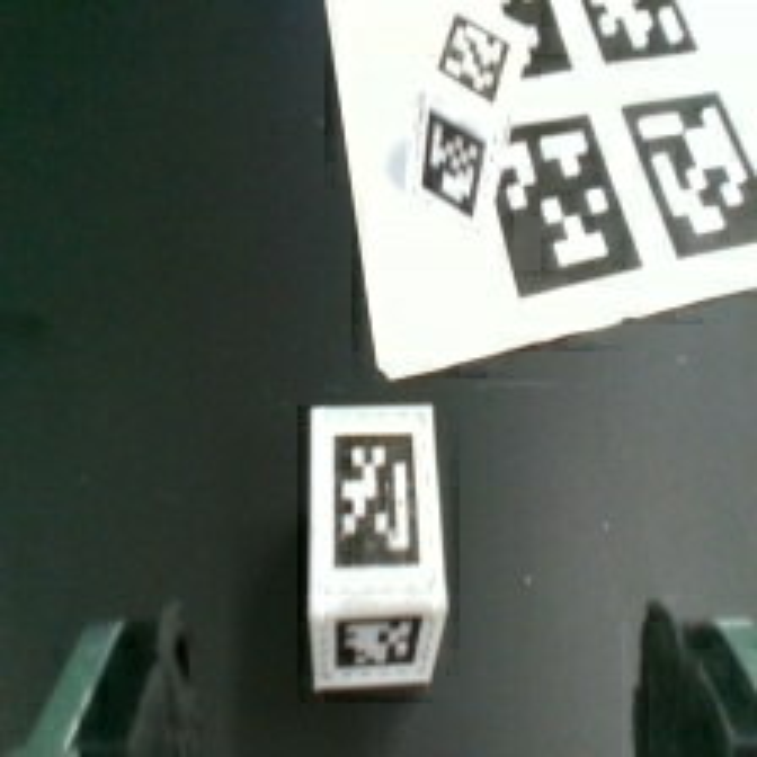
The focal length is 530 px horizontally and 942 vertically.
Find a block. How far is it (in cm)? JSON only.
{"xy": [376, 586], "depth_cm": 11.9}
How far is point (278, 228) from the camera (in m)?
0.19
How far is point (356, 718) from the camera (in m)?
0.14
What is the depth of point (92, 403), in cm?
16.2
